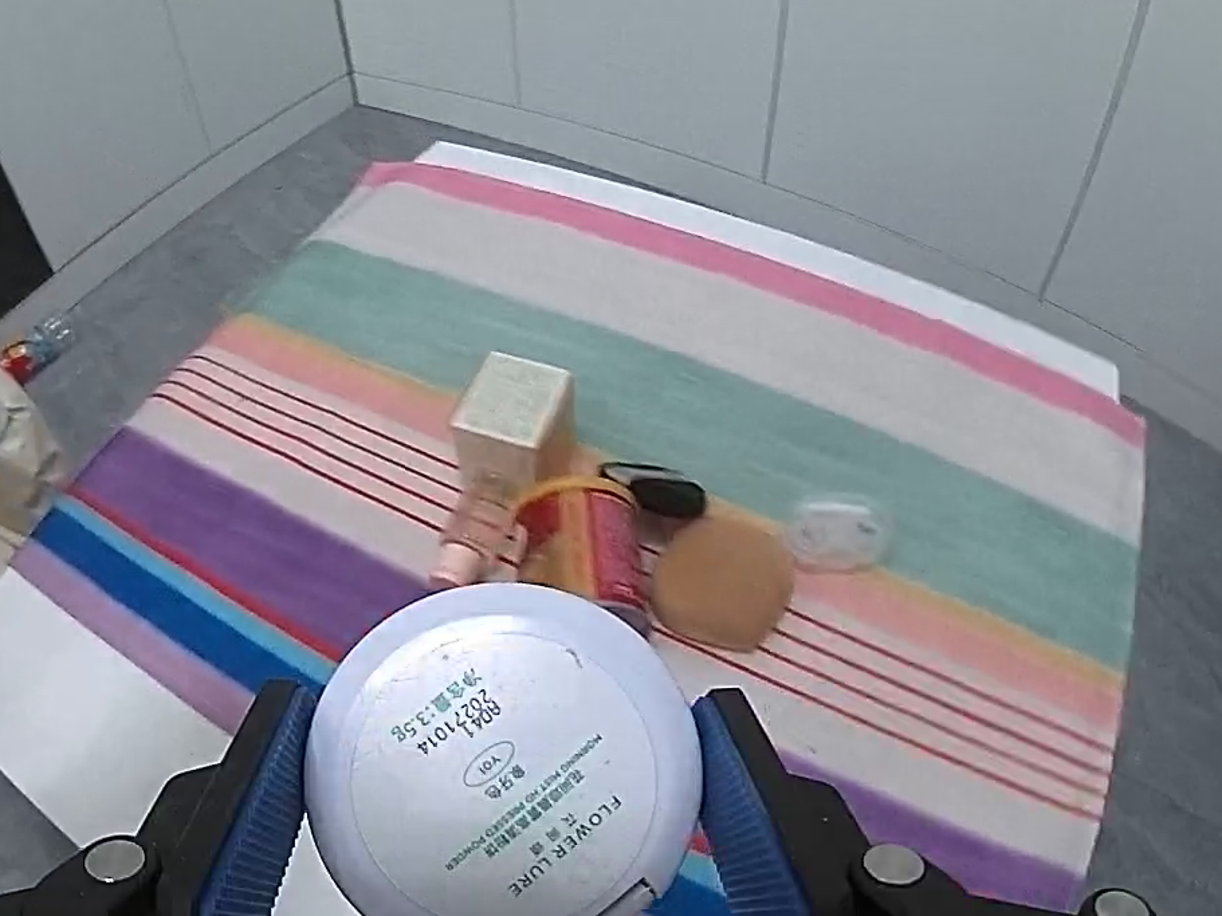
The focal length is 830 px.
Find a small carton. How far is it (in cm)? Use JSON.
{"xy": [517, 409], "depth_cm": 38.3}
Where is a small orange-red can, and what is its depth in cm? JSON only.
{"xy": [584, 523], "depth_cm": 33.9}
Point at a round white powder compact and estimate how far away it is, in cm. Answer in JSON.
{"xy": [502, 759], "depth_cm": 10.7}
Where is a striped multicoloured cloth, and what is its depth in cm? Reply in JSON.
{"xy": [263, 511], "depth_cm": 42.1}
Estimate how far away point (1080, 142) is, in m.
0.80
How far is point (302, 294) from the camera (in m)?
0.52
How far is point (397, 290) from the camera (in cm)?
51.9
